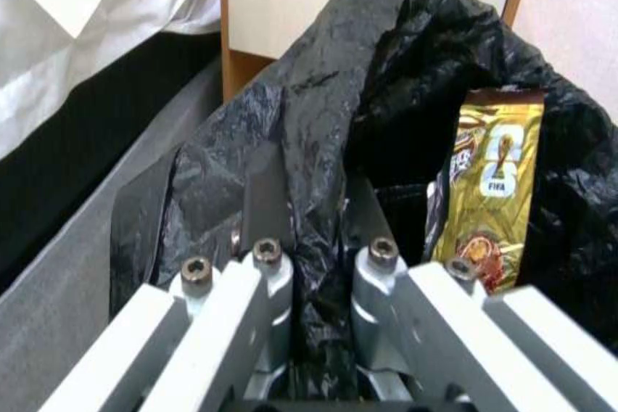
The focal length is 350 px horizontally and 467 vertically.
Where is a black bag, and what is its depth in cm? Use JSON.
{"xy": [357, 77], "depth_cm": 12.2}
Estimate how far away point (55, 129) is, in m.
0.387
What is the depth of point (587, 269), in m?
0.196
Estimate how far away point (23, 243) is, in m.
0.379
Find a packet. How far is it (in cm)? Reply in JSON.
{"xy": [488, 185], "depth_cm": 18.6}
